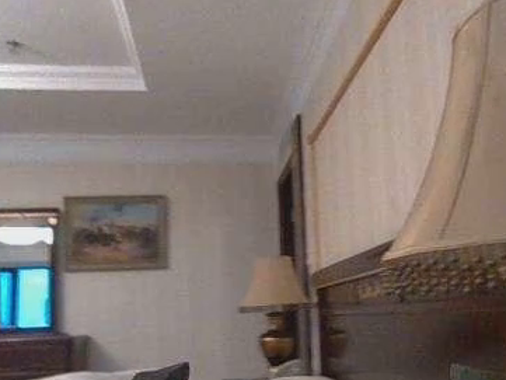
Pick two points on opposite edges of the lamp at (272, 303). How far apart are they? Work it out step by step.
Real span ≈ 56.5 cm
Edge pixels: (255, 261), (293, 350)
Span in the image = √((293 - 255)² + (350 - 261)²) = 97 px
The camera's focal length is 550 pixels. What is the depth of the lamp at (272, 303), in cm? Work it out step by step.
Depth = focal length · real span / span in the image = 550 · 56.5 / 97 = 320.4 cm
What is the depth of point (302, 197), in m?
3.465
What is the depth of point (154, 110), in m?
3.989
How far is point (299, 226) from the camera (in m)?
3.519
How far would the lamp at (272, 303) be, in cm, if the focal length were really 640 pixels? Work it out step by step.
Depth = focal length · real span / span in the image = 640 · 56.5 / 97 = 372.8 cm
